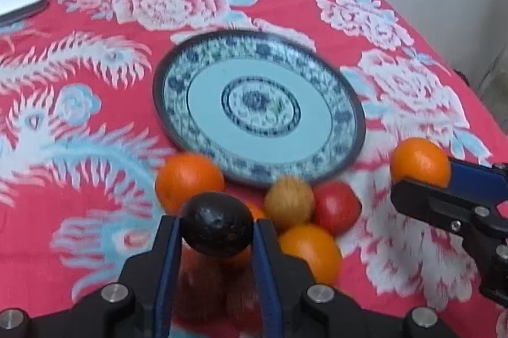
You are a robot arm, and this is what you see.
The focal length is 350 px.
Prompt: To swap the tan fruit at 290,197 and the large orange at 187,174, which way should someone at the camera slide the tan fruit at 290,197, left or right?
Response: left

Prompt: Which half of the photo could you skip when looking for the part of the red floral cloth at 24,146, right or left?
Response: right

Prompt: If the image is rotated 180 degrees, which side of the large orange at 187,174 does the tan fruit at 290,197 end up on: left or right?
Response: left

